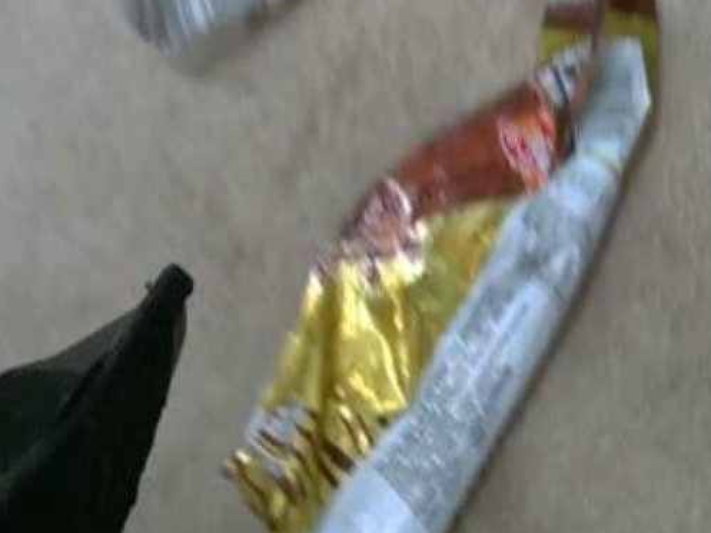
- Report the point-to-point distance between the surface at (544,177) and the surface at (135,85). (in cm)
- 18.4 cm
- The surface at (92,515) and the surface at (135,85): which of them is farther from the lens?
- the surface at (135,85)
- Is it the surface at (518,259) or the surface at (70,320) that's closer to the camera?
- the surface at (518,259)
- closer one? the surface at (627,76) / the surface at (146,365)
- the surface at (146,365)
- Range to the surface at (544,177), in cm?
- 21.4 cm
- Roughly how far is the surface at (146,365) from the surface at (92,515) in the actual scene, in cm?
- 2.1 cm
